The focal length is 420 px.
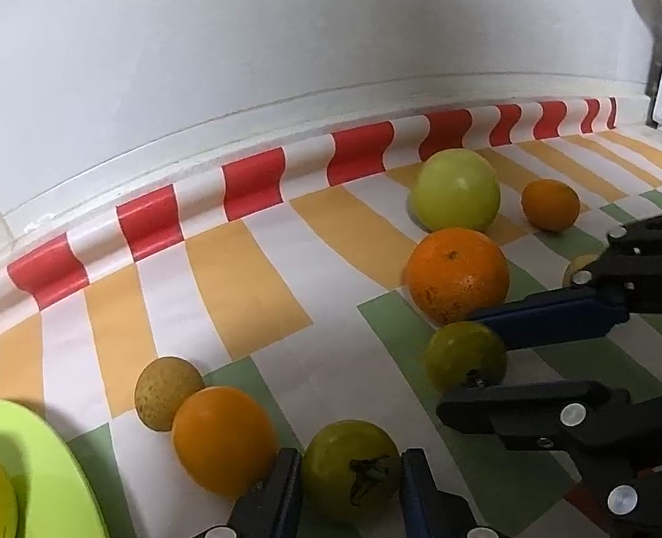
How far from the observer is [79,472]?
0.107 meters

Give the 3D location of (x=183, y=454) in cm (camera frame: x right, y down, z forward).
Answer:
(-4.5, 5.3, 10.9)

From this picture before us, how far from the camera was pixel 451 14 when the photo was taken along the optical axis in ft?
0.877

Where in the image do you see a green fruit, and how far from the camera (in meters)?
[349,478], 0.096 meters

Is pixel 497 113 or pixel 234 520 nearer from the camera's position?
pixel 234 520

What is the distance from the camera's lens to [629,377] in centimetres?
13.7

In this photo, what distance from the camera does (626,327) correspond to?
159 mm

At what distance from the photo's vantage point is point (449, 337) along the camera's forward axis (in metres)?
0.130

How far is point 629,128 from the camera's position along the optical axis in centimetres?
39.6

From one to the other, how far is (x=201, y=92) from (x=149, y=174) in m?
0.057

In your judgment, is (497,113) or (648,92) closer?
(497,113)

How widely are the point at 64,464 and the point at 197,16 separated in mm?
228

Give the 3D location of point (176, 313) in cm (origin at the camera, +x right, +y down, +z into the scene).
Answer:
(-7.5, 1.9, 19.2)

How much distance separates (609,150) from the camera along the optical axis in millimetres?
341

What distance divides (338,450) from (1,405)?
151 mm

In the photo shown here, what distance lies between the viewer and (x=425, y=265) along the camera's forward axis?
0.158 meters

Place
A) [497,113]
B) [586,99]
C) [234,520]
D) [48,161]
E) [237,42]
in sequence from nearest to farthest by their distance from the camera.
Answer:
1. [234,520]
2. [48,161]
3. [237,42]
4. [497,113]
5. [586,99]

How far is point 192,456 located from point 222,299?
0.323 feet
